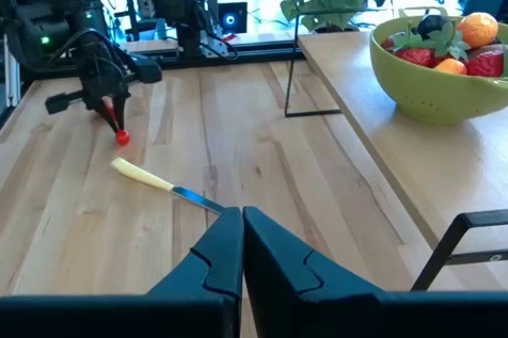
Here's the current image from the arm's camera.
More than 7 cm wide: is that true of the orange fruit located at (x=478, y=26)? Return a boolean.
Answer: False
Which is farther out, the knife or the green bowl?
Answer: The knife
